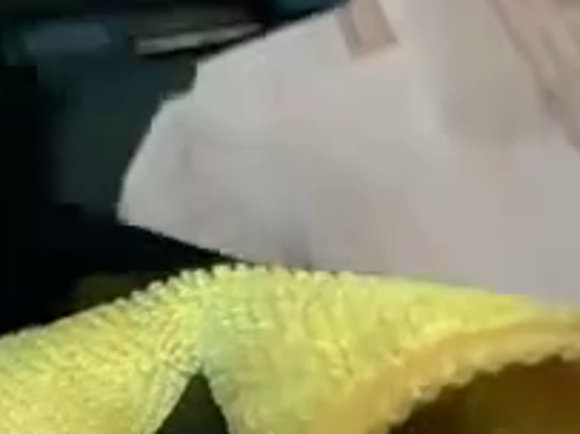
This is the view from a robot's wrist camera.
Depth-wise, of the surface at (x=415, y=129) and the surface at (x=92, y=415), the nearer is the surface at (x=92, y=415).
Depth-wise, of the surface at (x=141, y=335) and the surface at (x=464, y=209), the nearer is the surface at (x=141, y=335).
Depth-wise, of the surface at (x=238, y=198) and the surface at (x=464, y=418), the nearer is the surface at (x=464, y=418).
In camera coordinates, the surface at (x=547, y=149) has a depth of two hundred fifty-five millimetres.
